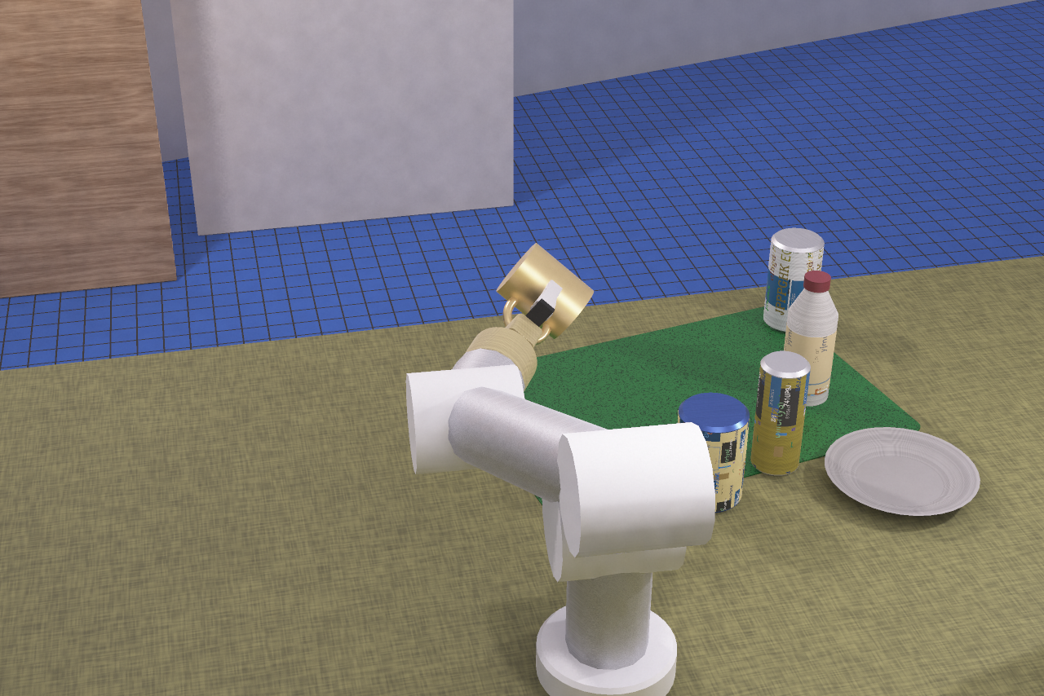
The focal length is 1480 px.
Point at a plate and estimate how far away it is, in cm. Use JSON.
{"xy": [902, 471], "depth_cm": 162.8}
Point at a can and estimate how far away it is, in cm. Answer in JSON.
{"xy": [780, 412], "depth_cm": 157.9}
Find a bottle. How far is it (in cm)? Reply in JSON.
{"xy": [814, 332], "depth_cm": 169.6}
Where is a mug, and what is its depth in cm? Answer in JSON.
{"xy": [534, 283], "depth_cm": 160.2}
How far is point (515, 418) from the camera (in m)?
1.299
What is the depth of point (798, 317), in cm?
169.9
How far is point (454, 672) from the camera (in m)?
1.361
